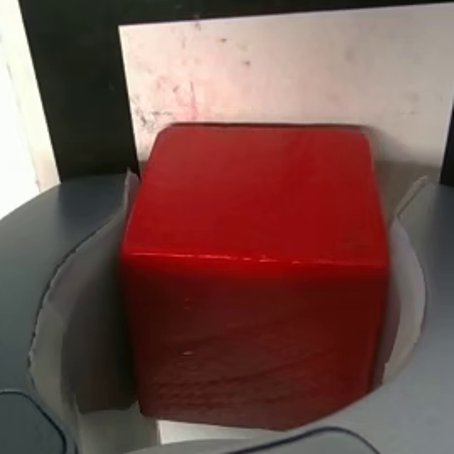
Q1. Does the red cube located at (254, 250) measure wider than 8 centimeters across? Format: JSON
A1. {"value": false}

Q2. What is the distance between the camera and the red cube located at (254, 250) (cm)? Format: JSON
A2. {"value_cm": 9.7}

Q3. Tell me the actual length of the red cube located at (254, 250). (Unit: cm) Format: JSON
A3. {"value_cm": 5.5}

